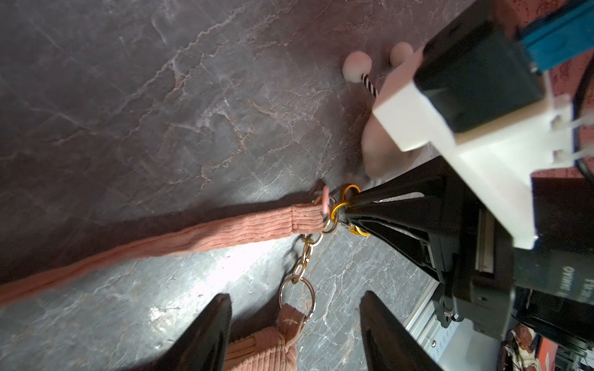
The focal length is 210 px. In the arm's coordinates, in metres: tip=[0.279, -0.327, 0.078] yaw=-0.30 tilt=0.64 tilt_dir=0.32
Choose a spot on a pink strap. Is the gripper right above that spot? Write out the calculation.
Pink strap: at (273, 224)
Where the gripper would land: (247, 249)
Offset right in the image ≈ 0.017 m
Offset up in the image ≈ 0.017 m
Image right, in the arm's axes = (cos(yaw), sin(yaw)) = (cos(-0.30), sin(-0.30)) = (0.955, -0.296)
Image up, in the arm's axes = (-sin(yaw), cos(yaw)) = (0.296, 0.955)
Move = offset right × image right + offset up × image up = 0.017 × (0.955, -0.296) + 0.017 × (0.296, 0.955) = (0.021, 0.011) m
Goal = tip + move = (0.279, -0.327) + (0.021, 0.011) = (0.300, -0.316) m
Length of the move = √(0.021² + 0.011²) = 0.024 m
Lined up (within 0.02 m)? 0.024 ≥ 0.02, so no
